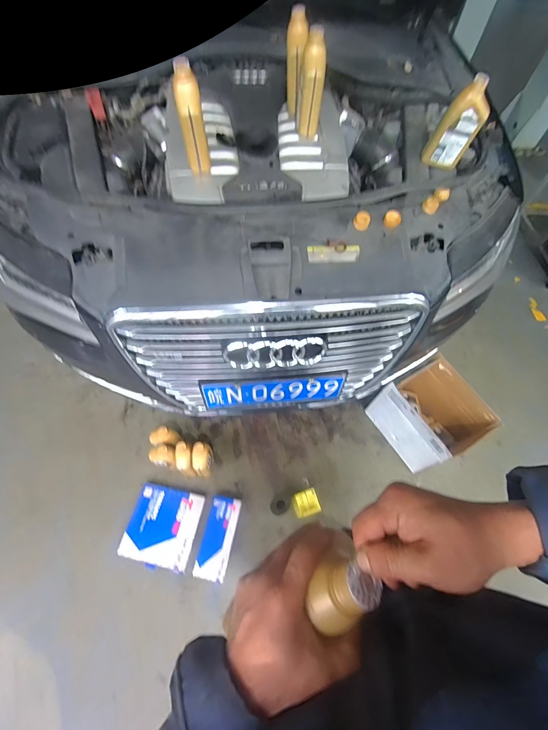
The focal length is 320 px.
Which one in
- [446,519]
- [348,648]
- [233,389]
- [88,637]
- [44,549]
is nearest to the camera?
[446,519]

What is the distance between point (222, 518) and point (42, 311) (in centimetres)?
92.8

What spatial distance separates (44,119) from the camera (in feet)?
3.29

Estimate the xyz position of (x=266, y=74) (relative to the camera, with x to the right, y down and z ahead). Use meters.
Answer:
(-0.023, -0.956, 1.063)

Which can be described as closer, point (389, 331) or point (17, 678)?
point (389, 331)

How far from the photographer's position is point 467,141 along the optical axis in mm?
911

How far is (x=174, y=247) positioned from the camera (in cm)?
79.6

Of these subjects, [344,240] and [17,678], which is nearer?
[344,240]

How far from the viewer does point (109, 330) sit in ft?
2.70

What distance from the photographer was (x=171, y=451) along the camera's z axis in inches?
48.40

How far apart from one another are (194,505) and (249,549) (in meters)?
0.27

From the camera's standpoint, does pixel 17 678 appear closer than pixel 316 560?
No

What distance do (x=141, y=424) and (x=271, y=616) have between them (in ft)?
4.34

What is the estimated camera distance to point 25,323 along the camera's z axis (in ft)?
3.13

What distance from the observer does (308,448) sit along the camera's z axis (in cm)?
143.8

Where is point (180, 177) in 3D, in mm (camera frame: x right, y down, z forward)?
(-260, -520, 898)

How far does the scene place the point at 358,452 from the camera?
1.45 m

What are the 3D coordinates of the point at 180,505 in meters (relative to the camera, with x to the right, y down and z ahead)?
(-0.368, 0.555, 1.275)

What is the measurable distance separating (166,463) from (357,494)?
2.620ft

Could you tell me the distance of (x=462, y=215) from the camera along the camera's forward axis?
93.7 cm

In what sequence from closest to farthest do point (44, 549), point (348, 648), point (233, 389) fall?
point (348, 648)
point (233, 389)
point (44, 549)

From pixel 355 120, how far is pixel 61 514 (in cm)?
175.8

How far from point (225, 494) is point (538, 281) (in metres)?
2.04
